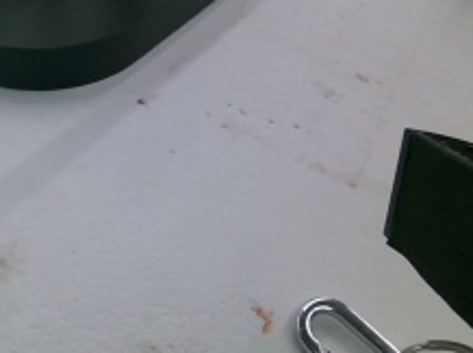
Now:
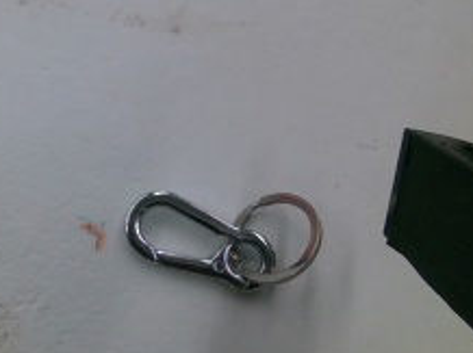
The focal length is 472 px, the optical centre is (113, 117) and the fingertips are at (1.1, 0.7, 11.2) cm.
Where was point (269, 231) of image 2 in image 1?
out of view
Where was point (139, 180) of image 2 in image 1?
[310, 289]
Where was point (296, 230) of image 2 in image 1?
out of view
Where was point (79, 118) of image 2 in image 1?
[261, 222]
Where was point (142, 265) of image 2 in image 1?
out of view
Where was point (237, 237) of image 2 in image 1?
out of view
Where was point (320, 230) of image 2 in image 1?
out of view
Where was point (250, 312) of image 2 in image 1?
out of view
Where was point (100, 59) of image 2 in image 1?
[284, 186]
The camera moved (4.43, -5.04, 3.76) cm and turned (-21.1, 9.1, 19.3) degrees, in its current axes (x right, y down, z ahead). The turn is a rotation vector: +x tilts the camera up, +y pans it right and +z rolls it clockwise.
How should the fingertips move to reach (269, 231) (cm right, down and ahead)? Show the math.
In image 1: out of view, so can't triangulate
Estimated depth ≈ 15.7 cm
Right of the camera = (x − centre x) × depth / focal length = (269 − 113) × 15.7 / 472 = 5.2 cm
Down from the camera = (y − centre y) × depth / focal length = (231 − 117) × 15.7 / 472 = 3.8 cm
Offset = (right, down, depth) − fingertips = (5.2, 3.8, 15.7) − (1.1, 0.7, 11.2) = (4.1, 3.1, 4.5) cm
If I closed now, would that point be between the fingertips? no
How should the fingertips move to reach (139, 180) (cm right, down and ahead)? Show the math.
In image 1: (310, 289)
Lens distortion: small
Without the rotation = (310, 289) rotated by (21.1, -9.1, -19.3) degrees = (235, 52)
Parallax in y = 52 − 180 = -128 px
Pixels from centre = 52 − 117 = -65 px
Depth = (focal length × move down − pixels from centre × move ahead) / parallax = (472 × (-5.04) − (-65) × 3.76) / (-128) = (-2378.88 − (-244.4)) / (-128) = -2134.48 / (-128) = 16.7 cm
Right of the camera = (x − centre x) × depth / focal length = (139 − 113) × 16.7 / 472 = 0.9 cm
Down from the camera = (y − centre y) × depth / focal length = (180 − 117) × 16.7 / 472 = 2.2 cm
Offset = (right, down, depth) − fingertips = (0.9, 2.2, 16.7) − (1.1, 0.7, 11.2) = (-0.2, 1.5, 5.5) cm
If I closed now, would that point be between the fingertips? no
